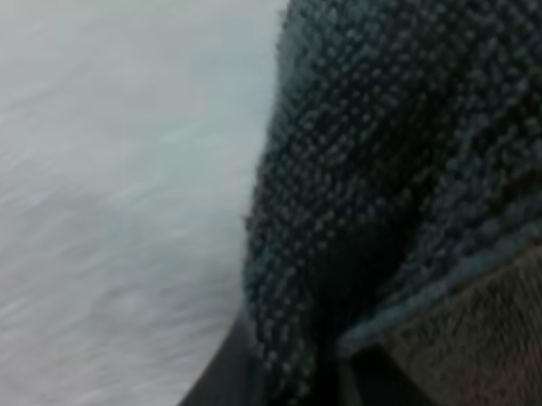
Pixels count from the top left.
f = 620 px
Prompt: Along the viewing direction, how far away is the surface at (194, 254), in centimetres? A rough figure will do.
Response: Around 28 cm

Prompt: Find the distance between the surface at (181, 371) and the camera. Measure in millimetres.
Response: Around 271 mm

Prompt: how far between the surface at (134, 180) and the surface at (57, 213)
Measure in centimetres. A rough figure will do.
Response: Around 4 cm

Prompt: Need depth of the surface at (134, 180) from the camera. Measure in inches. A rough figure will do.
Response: Around 11 in

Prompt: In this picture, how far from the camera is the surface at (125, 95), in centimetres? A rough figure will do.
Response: Around 30 cm

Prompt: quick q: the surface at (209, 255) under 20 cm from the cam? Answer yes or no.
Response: No

